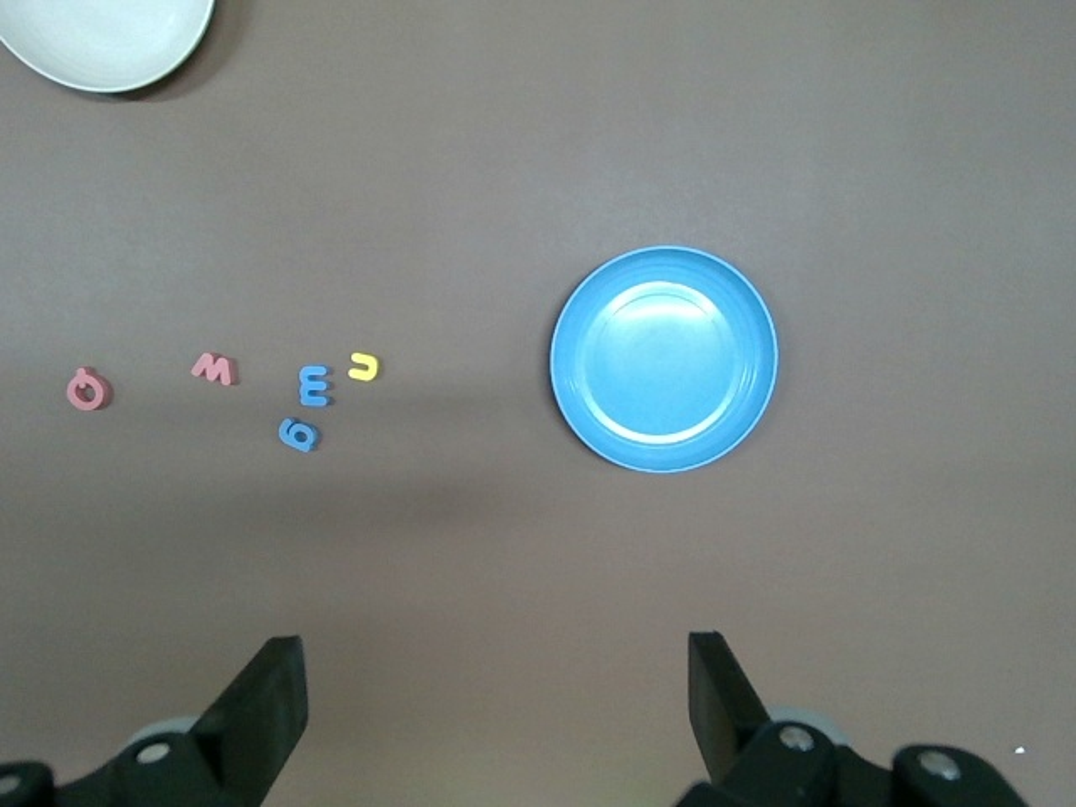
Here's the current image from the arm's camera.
> Report the depth value at the blue plate. (Unit: inches)
about 22.8 inches
> Check whether the blue plate measures more than 20 inches from side to side. Write 1 for yes and 0 for no.
0
